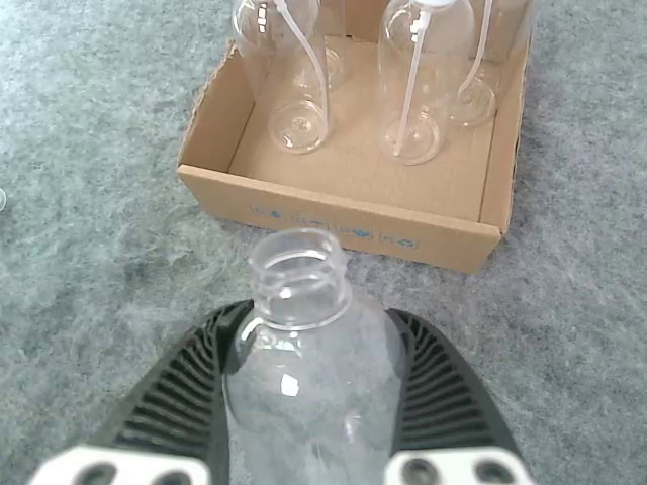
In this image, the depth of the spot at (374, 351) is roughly 11.3 cm.
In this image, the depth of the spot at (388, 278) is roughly 25.3 cm.
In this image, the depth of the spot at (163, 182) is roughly 28.8 cm.
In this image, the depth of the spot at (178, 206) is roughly 28.0 cm.
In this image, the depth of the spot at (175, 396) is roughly 9.4 cm.
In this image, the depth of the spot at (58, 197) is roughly 29.0 cm.
